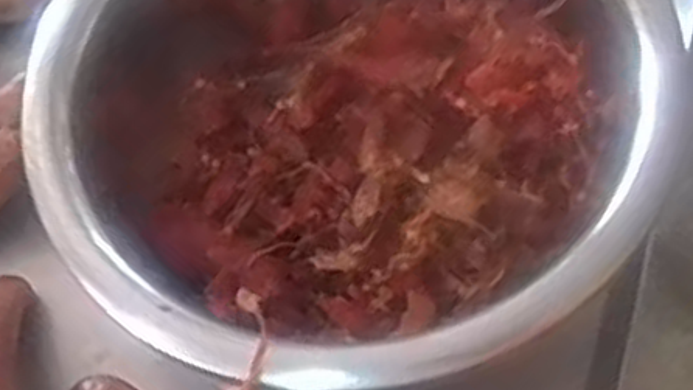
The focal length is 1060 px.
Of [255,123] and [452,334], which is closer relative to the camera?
[452,334]

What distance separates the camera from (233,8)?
1.894 feet

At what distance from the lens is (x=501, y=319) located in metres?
0.415

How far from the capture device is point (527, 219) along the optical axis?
51.5 centimetres

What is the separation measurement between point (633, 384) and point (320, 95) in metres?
0.916

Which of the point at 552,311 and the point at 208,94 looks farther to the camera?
the point at 208,94

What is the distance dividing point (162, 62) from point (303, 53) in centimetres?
8.3

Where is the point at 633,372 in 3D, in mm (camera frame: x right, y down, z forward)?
(360, 222, 1316)

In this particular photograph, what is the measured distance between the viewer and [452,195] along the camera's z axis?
1.646 feet

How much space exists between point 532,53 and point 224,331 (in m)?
0.210

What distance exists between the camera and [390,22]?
56.8 cm

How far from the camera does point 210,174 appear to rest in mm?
551

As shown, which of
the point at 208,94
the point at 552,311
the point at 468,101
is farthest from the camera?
the point at 208,94

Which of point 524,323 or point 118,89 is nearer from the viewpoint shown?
point 524,323

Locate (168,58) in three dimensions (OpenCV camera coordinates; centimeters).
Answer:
(-9.6, -7.5, 58.0)

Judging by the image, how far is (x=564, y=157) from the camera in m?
0.513

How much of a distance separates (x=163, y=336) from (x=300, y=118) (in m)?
0.149

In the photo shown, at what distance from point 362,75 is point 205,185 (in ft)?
0.323

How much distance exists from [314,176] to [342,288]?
0.189ft

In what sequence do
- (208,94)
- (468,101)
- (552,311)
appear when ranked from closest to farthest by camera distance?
(552,311) → (468,101) → (208,94)

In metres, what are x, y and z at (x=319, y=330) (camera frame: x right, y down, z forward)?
(-0.012, 0.063, 0.501)

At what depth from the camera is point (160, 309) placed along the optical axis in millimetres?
433

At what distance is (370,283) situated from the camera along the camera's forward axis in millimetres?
502
